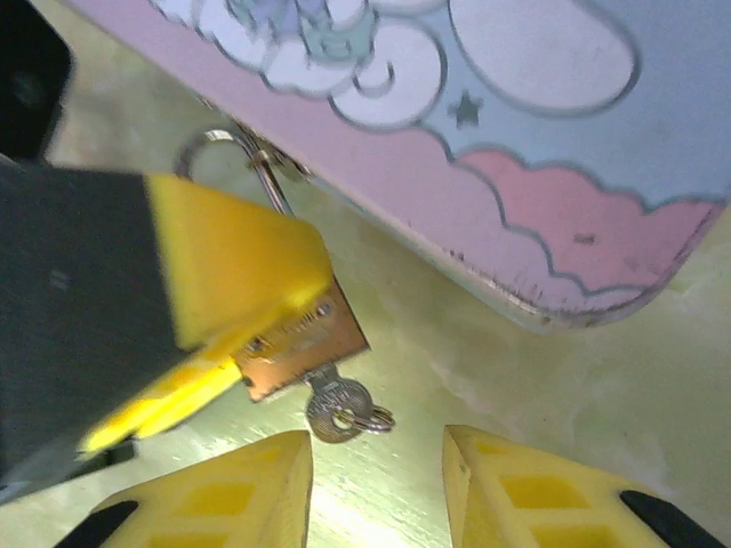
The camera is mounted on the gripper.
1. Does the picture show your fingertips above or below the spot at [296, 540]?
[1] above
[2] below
1
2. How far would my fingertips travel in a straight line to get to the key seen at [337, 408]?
16 mm
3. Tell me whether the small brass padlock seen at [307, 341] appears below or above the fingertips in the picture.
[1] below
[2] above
2
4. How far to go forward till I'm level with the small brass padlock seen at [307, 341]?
17 mm
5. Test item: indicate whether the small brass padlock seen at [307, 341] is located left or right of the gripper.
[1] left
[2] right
1
